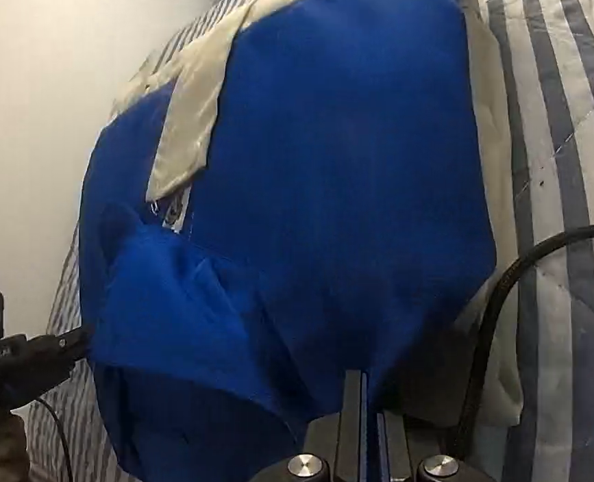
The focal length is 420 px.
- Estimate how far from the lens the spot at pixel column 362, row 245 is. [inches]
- approx. 5.1in
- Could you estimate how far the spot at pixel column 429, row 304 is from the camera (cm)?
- approx. 11.3cm
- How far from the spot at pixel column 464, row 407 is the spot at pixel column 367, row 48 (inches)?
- approx. 5.1in
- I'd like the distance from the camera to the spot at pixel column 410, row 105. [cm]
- approx. 12.9cm
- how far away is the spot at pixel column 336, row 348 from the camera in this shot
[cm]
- approx. 13.1cm
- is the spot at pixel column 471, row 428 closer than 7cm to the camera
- nope
